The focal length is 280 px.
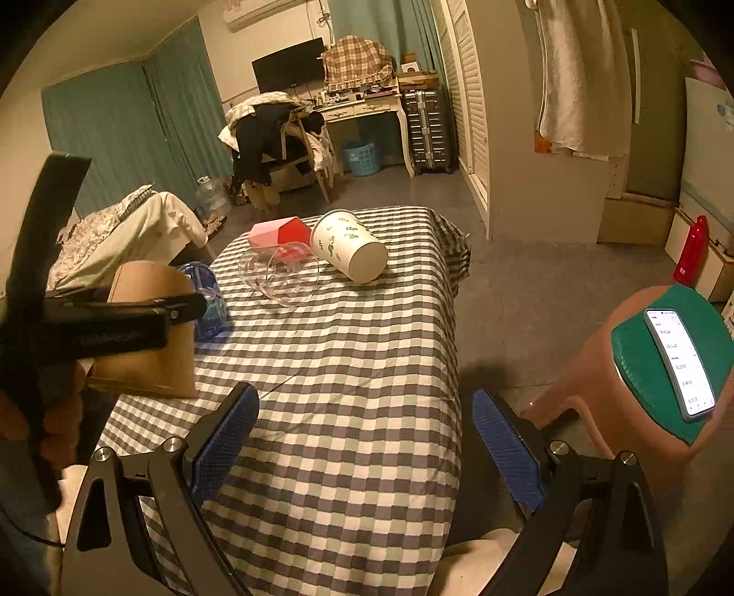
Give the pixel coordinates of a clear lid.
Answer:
[285, 275]

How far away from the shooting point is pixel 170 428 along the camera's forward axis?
22.0cm

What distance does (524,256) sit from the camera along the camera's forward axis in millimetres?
1116

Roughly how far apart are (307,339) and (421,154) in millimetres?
2179

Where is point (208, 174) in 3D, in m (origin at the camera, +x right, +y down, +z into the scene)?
(-1.989, -1.671, 2.856)

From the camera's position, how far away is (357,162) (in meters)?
2.28

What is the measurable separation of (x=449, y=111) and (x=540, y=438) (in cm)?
239.5

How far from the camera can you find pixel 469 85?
3.792ft

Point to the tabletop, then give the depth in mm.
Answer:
(349, 367), 241 mm

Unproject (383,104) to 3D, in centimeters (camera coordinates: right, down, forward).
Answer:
(12.5, -154.2, 174.1)

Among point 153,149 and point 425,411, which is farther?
point 153,149

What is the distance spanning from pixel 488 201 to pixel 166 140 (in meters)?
3.75

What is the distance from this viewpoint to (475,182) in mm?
1553

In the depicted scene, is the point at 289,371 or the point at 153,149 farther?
the point at 153,149

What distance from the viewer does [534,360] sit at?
2.487ft

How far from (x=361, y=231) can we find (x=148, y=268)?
0.729 ft

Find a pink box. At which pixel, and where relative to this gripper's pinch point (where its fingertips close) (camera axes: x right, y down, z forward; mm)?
(275, 234), offset (-127, -138, 237)

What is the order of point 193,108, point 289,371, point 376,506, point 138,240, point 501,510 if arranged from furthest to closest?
1. point 193,108
2. point 138,240
3. point 501,510
4. point 289,371
5. point 376,506

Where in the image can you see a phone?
(679, 362)

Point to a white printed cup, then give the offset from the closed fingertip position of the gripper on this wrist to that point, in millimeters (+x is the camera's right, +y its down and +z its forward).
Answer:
(349, 245), offset (-20, -103, 171)

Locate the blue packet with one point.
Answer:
[207,294]

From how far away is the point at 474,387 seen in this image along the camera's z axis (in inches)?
29.60

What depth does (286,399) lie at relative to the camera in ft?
0.76
